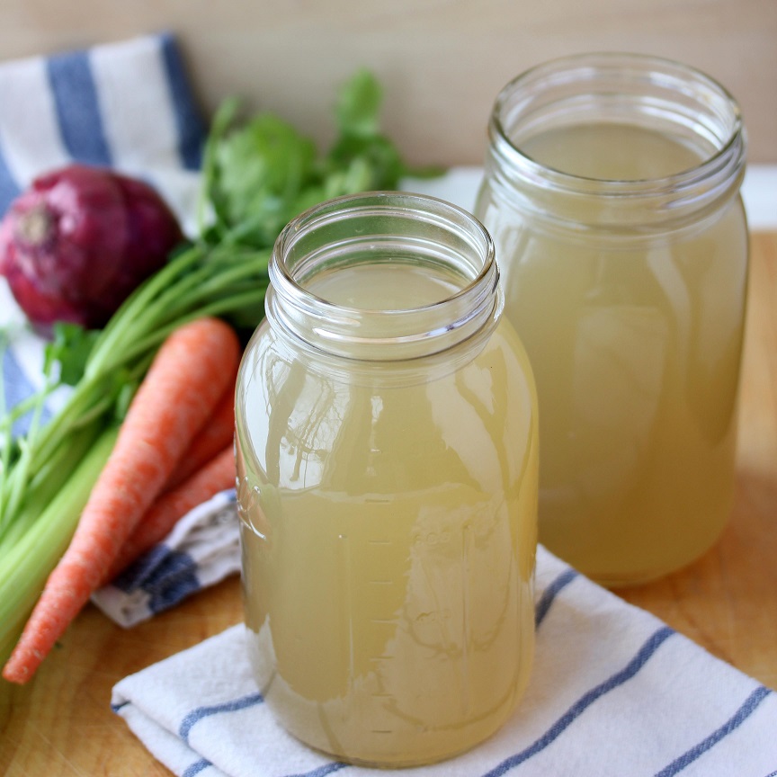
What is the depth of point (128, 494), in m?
0.724
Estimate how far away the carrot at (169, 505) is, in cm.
73.9
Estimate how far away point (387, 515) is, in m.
0.576
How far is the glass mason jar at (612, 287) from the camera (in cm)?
65.6
